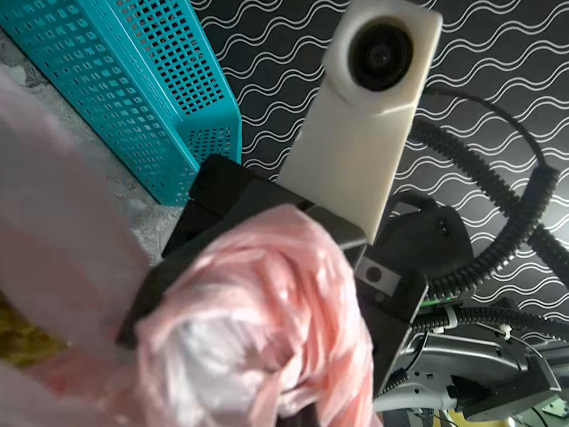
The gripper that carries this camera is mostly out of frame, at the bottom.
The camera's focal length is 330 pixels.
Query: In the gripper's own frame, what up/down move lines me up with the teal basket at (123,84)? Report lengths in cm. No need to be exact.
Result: up by 6 centimeters
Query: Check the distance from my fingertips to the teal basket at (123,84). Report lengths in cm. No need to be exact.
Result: 33 centimeters
